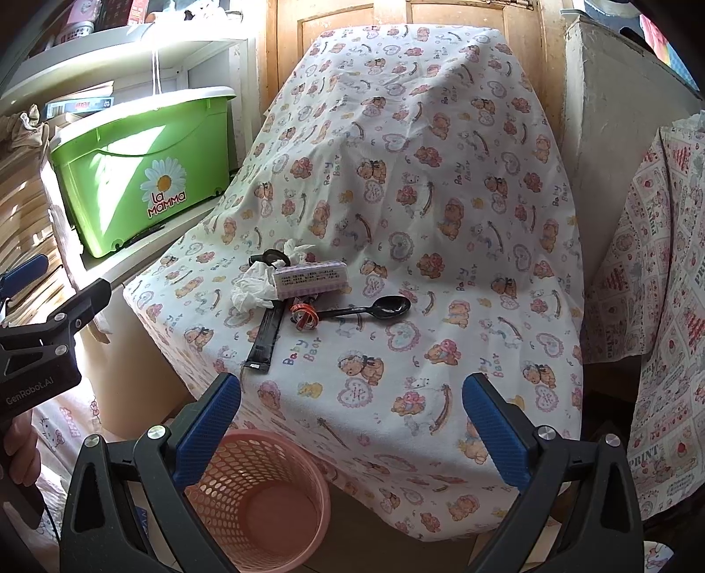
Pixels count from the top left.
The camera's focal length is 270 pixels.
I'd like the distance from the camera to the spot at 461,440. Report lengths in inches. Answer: 6.2 inches
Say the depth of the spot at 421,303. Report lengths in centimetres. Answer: 28.4 centimetres
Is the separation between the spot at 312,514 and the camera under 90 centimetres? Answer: Yep
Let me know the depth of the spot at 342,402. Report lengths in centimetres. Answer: 19.1 centimetres
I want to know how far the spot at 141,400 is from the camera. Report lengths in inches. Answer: 17.4 inches
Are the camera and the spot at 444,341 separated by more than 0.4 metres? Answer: Nope
